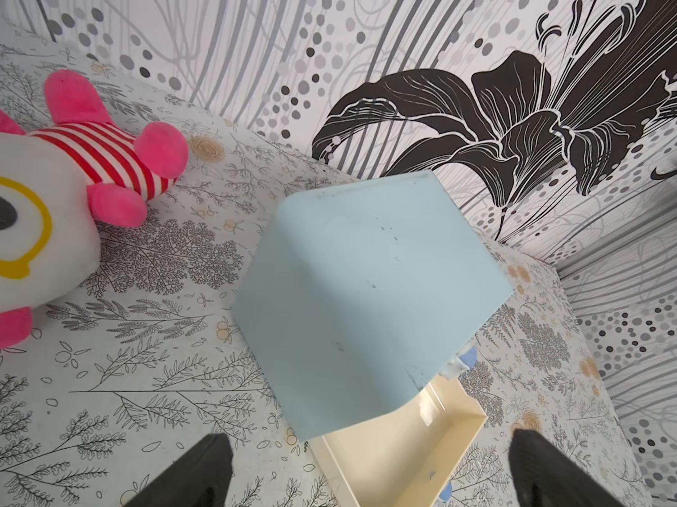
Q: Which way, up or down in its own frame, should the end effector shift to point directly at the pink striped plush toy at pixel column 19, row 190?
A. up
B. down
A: A
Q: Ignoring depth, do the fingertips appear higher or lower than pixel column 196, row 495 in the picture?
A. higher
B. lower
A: A
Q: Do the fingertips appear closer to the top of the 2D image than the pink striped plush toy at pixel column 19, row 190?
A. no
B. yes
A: A
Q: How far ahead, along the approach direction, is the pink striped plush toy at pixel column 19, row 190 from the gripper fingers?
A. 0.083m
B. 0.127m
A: B
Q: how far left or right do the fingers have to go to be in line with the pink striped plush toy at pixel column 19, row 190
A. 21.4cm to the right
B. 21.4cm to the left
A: B
